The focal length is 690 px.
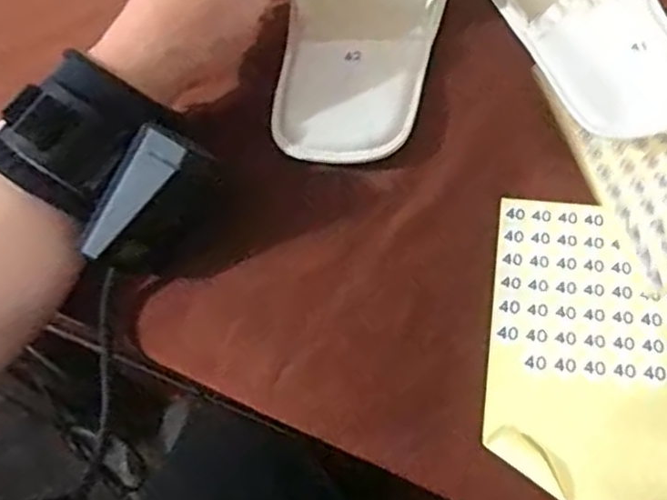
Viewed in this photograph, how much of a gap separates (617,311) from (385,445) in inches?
5.03

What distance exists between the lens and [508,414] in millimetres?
298

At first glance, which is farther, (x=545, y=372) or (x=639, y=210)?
(x=639, y=210)

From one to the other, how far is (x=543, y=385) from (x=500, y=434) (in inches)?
1.25

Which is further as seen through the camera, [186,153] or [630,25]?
[630,25]

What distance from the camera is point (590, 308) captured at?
32.0 cm

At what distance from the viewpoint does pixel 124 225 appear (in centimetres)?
34.5

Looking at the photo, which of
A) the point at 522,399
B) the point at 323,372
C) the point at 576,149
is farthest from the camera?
the point at 576,149

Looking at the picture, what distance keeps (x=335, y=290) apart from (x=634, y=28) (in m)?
0.24

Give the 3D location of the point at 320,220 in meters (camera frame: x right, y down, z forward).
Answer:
(-0.003, -0.015, 0.375)

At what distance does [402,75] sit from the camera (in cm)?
40.3

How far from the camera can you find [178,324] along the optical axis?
359mm

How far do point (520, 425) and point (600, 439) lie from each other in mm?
36

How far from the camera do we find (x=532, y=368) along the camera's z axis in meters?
0.31

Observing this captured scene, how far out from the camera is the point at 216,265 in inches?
14.56

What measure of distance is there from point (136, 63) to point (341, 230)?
0.13 metres

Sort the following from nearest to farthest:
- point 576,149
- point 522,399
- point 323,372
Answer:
point 522,399, point 323,372, point 576,149

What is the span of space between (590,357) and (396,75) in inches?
7.84

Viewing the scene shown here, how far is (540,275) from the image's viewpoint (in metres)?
0.34

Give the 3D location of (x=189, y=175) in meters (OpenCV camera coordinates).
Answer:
(-0.062, -0.035, 0.341)

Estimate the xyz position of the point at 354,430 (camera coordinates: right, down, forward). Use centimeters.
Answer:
(1.2, 8.1, 31.6)

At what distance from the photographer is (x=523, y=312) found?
1.067 ft

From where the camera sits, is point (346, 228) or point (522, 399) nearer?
point (522, 399)
